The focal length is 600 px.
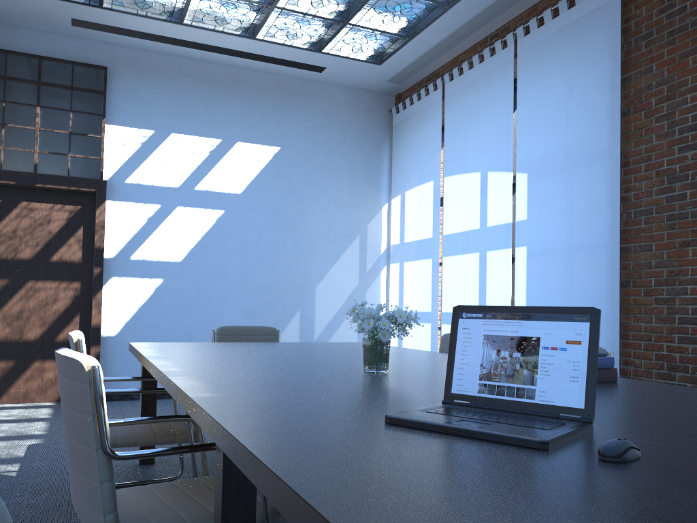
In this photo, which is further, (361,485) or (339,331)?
(339,331)

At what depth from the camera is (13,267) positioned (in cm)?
639

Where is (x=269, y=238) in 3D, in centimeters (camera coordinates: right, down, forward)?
(-97, -59, 746)

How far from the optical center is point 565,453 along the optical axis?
1.14 metres

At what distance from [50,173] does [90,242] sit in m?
0.83

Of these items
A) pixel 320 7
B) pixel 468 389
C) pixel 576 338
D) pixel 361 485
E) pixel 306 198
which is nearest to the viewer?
pixel 361 485

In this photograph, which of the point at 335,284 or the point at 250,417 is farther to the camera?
the point at 335,284

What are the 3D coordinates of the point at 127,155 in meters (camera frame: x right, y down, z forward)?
(-2.50, -1.47, 6.82)

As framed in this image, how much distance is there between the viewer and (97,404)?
1703 mm

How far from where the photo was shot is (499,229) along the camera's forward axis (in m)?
5.91

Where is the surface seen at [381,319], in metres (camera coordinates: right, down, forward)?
(0.13, 0.14, 2.45)

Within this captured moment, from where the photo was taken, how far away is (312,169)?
7712 mm

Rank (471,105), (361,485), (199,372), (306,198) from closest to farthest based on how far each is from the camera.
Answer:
(361,485) < (199,372) < (471,105) < (306,198)

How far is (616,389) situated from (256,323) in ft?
18.4

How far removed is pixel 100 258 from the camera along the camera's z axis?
660 centimetres

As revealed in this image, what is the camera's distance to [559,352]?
56.8 inches

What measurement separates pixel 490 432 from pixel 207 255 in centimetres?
627

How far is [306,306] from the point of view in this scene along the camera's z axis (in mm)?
7629

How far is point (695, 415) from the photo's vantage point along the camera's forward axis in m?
1.62

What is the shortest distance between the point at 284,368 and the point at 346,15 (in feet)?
15.1

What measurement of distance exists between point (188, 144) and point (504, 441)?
6586 millimetres

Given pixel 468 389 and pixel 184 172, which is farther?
pixel 184 172

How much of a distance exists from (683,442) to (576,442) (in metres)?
0.23
